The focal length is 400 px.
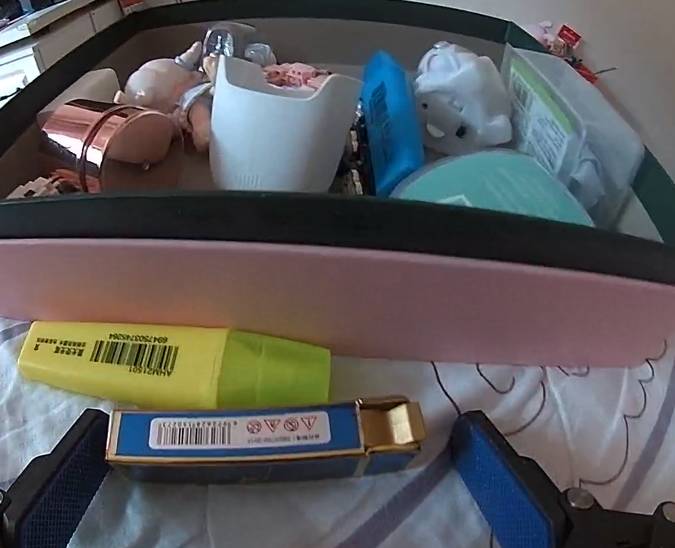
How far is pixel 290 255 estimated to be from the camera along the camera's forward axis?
0.286 feet

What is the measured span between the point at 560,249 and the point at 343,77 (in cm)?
8.3

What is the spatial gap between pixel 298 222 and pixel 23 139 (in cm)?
16.2

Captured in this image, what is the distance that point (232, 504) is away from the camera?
9.0cm

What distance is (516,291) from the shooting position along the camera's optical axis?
9.4 cm

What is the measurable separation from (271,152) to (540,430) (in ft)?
0.409

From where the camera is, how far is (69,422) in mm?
97

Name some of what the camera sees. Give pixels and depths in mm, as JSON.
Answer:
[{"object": "pink box", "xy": [302, 292], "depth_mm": 97}, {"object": "white holder", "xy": [276, 127], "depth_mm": 123}, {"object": "copper cup", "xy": [106, 136], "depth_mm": 121}, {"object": "yellow highlighter", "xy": [172, 364], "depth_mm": 101}]

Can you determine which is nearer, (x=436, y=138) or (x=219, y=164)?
(x=219, y=164)

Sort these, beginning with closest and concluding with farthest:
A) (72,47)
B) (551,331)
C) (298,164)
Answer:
(551,331)
(298,164)
(72,47)

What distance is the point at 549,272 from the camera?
88 mm

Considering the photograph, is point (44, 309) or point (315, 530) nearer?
point (315, 530)

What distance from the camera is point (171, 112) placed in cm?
16.8

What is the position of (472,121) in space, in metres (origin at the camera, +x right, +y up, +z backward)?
(0.065, 0.071, -0.172)

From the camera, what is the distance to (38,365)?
0.326 feet

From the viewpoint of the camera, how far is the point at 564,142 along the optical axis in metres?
0.126

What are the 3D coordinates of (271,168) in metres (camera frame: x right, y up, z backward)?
(-0.021, 0.036, -0.130)

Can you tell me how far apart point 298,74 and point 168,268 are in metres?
0.146
